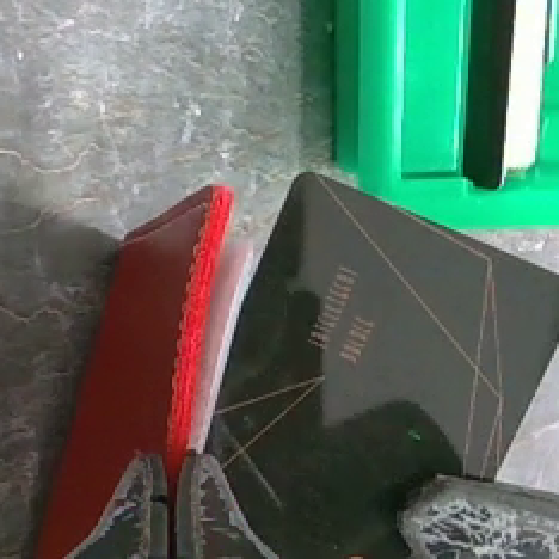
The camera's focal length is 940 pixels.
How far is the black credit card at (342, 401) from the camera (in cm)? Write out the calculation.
Actual size: about 5.2 cm
Edge pixels: (232, 350), (494, 472)
Apparent size = sqrt((494 - 232)^2 + (472 - 350)^2) = 289 px
Depth = focal length * actual size / apparent size = 940 * 5.2 / 289 = 16.9 cm
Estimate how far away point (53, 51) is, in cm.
19.4
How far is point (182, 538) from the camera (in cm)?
11.0
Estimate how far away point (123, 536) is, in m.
0.109
